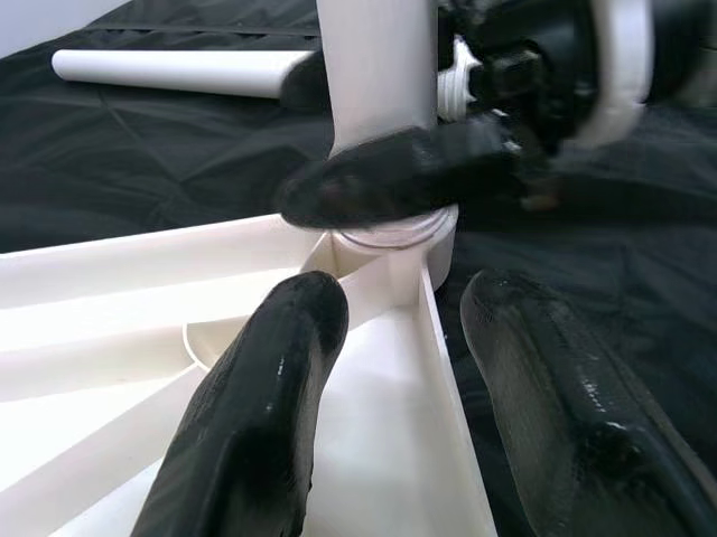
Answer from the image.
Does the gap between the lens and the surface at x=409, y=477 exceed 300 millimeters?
no
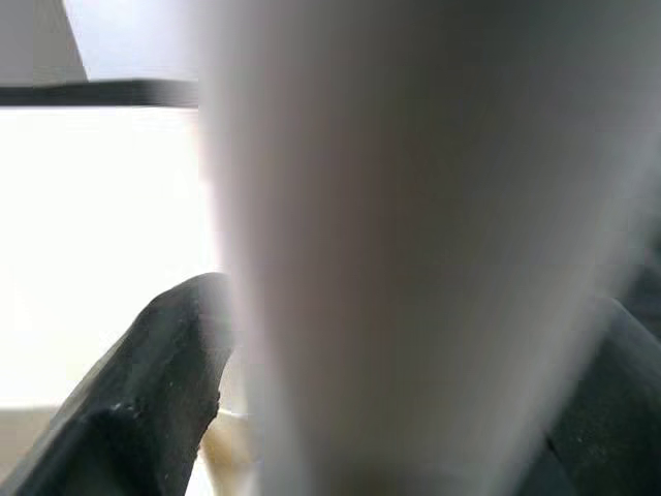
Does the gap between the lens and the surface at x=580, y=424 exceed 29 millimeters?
yes
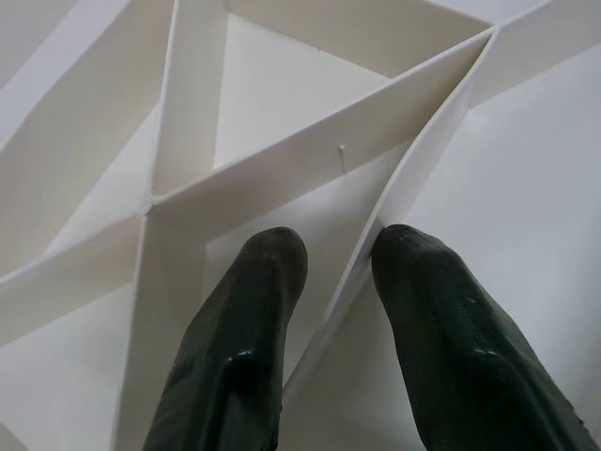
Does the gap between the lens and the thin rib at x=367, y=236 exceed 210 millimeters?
no
